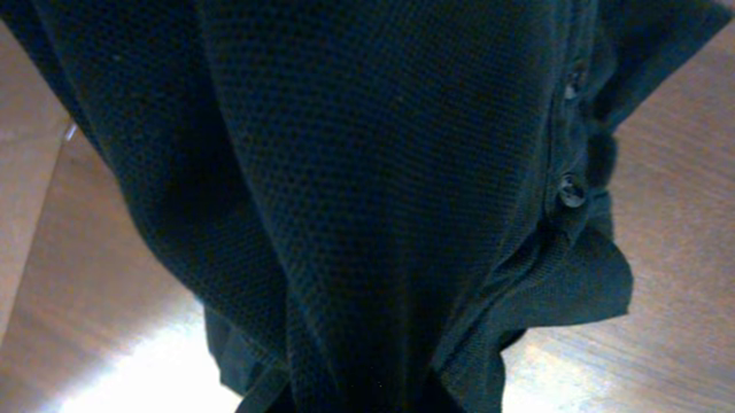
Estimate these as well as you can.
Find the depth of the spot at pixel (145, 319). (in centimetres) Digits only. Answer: 38.3
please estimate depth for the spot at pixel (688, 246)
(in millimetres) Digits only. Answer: 304
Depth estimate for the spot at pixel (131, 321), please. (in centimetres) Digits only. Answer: 38.5
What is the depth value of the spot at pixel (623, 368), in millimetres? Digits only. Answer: 319
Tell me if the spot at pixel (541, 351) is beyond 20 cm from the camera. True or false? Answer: True.
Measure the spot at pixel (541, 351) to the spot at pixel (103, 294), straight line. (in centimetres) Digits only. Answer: 43.6
